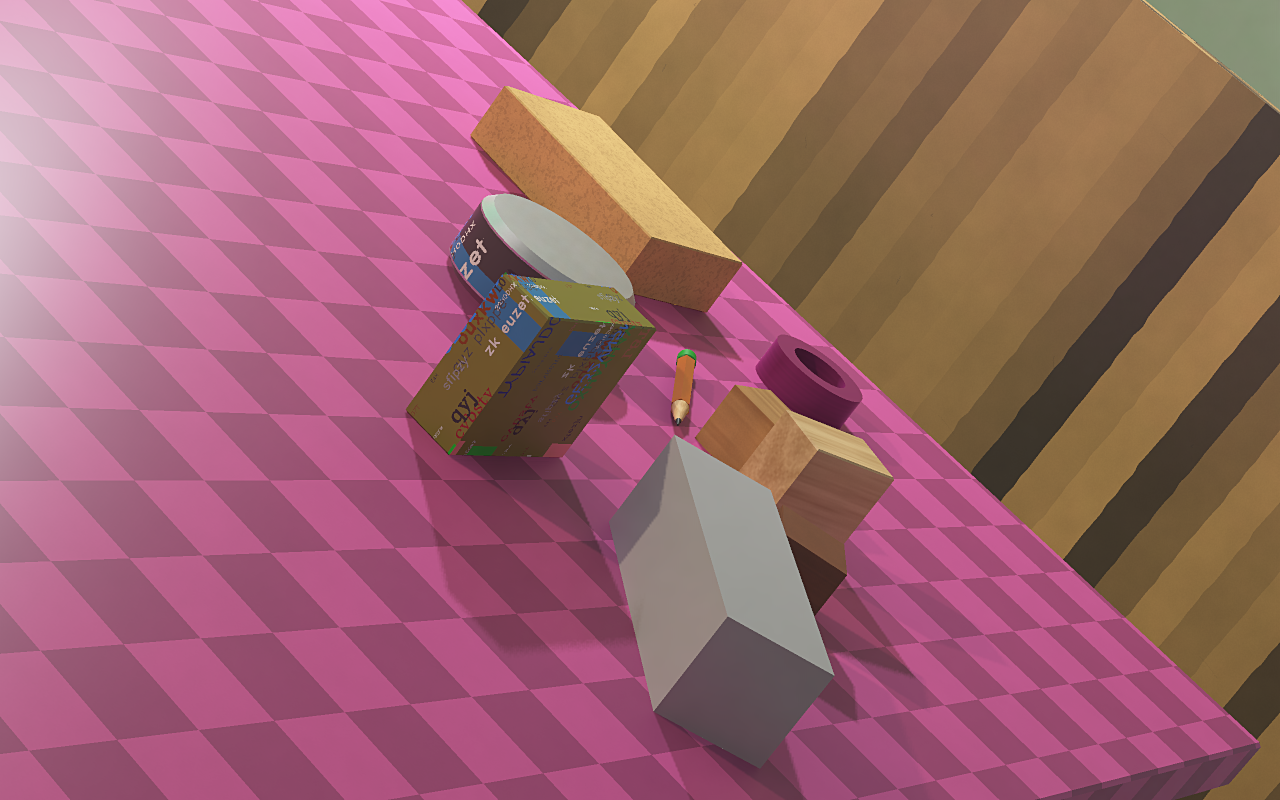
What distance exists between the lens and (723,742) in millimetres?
1084

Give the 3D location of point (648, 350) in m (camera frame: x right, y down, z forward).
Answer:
(0.004, -0.024, 1.423)

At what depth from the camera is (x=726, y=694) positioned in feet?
3.526

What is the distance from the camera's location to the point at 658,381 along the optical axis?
54.84 inches

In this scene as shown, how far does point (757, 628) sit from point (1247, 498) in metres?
0.787

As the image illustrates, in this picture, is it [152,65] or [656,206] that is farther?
[656,206]

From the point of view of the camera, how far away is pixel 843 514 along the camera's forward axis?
1.320m

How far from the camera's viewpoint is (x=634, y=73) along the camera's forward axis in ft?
6.560

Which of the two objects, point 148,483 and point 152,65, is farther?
point 152,65

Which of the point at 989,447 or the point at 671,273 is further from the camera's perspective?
the point at 989,447

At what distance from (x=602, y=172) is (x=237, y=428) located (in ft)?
1.574

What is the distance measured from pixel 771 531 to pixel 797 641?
0.090 metres

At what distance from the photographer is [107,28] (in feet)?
4.345

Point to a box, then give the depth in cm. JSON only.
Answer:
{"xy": [530, 368], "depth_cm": 115.3}

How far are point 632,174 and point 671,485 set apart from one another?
398mm

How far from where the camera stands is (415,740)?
0.941m

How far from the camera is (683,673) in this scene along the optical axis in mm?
1069

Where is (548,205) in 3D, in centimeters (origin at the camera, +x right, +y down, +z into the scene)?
(-4.6, -9.9, 149.8)
